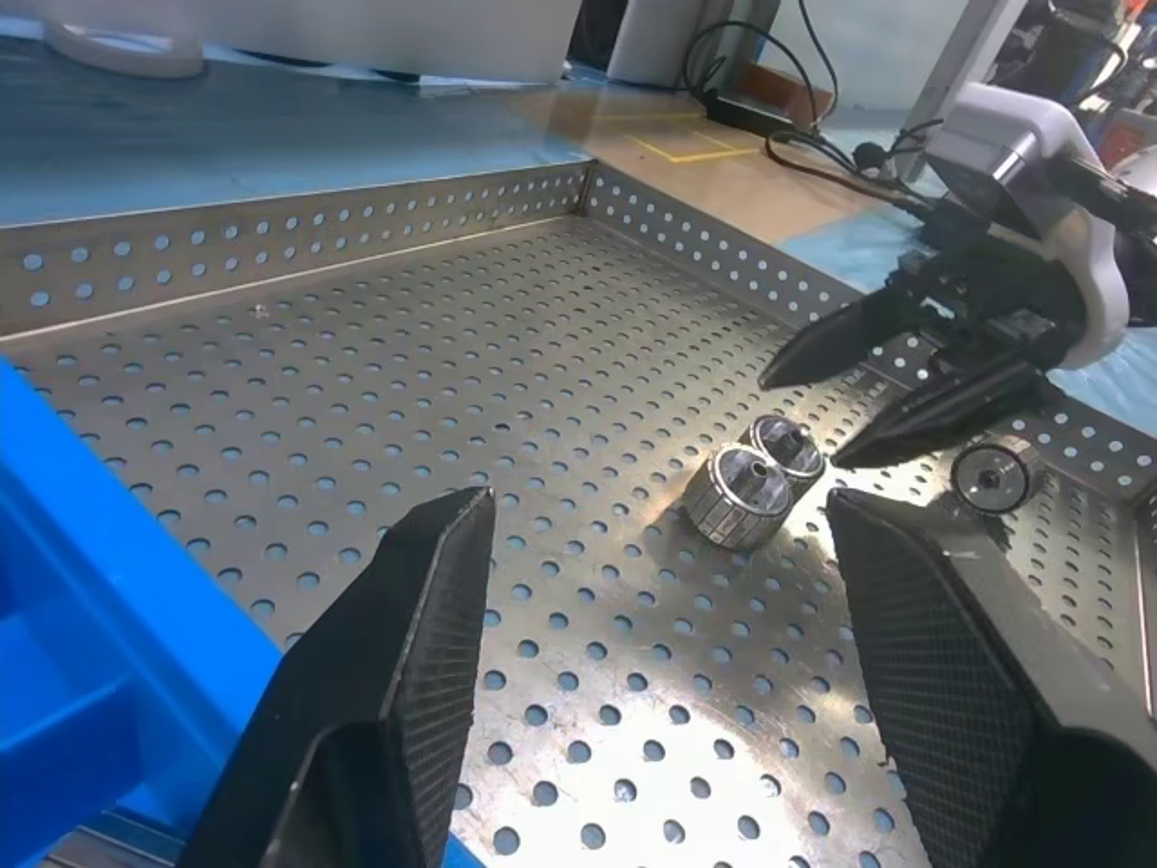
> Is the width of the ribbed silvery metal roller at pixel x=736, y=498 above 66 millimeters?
No.
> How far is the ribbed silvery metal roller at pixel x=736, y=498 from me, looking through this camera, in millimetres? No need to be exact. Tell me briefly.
Around 246 millimeters.
